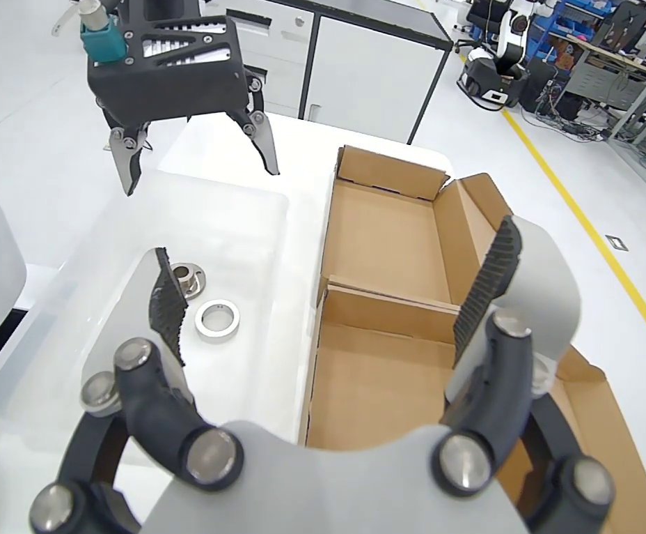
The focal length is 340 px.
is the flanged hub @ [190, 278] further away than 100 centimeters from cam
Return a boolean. False
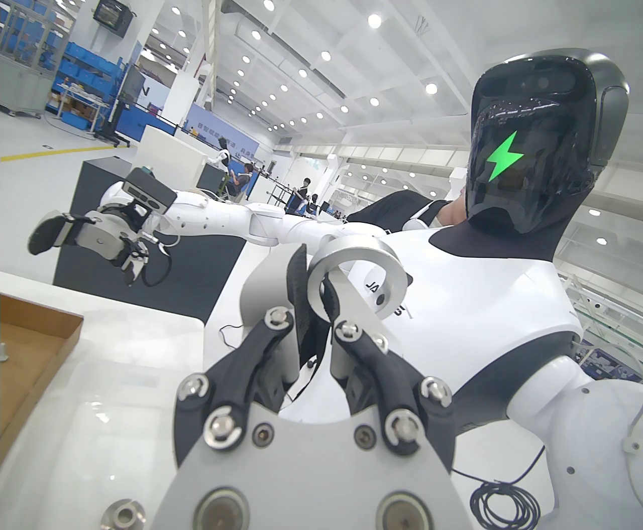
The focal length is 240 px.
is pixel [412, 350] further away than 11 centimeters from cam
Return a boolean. True
